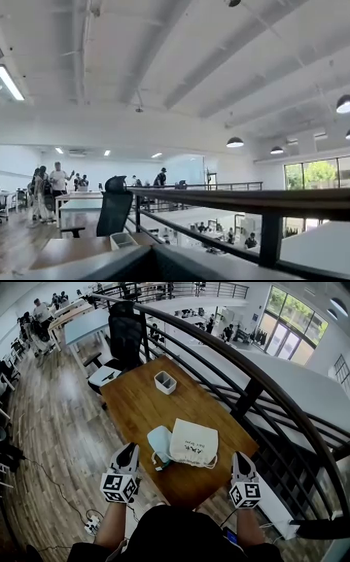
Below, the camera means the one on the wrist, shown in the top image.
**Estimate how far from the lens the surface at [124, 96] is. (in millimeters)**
Approximately 4372 millimeters

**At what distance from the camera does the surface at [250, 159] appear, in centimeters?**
Approximately 588.1 centimeters

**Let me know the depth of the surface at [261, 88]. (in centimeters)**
Approximately 401.2 centimeters

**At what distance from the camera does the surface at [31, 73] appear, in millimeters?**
Approximately 2488 millimeters

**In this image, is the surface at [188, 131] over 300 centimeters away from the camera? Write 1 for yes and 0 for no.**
1

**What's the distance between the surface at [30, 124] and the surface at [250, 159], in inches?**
Approximately 293.5 inches

